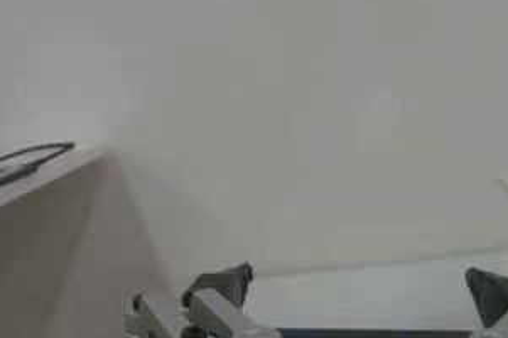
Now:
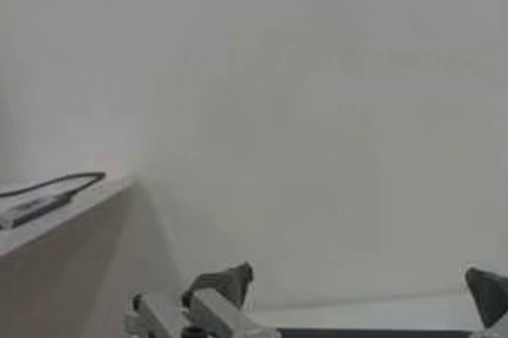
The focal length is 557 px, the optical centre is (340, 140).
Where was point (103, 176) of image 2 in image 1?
[72, 146]
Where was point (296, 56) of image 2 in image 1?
[267, 24]
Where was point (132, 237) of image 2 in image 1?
[105, 208]
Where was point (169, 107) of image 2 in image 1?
[139, 76]
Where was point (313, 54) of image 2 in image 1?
[284, 22]
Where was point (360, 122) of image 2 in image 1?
[332, 90]
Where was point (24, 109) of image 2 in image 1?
out of view
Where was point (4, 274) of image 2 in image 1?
out of view
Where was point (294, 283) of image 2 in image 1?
[269, 251]
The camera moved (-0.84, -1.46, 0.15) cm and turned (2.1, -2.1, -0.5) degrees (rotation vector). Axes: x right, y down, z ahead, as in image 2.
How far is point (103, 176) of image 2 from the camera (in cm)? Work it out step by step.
Same point in image 1: (72, 146)
Lens distortion: small
Corrected for the turn = (72, 146) rotated by (-2.1, 2.1, 0.5) degrees = (96, 164)
Parallax in y = 164 - 176 = -12 px
Pixels from centre = 164 - 140 = 24 px
Depth = (focal length * move down - pixels from centre * move ahead) / parallax = (557 * (-1.46) - 24 * 0.15) / (-12) = (-813.22 - 3.6) / (-12) = -816.82 / (-12) = 68.1 cm
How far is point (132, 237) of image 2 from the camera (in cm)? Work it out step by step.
Same point in image 1: (105, 208)
Lens distortion: small
Corrected for the turn = (105, 208) rotated by (-2.1, 2.1, 0.5) degrees = (127, 226)
Parallax in y = 226 - 237 = -11 px
Pixels from centre = 226 - 140 = 86 px
Depth = (focal length * move down - pixels from centre * move ahead) / parallax = (557 * (-1.46) - 86 * 0.15) / (-11) = (-813.22 - 12.9) / (-11) = -826.12 / (-11) = 75.1 cm
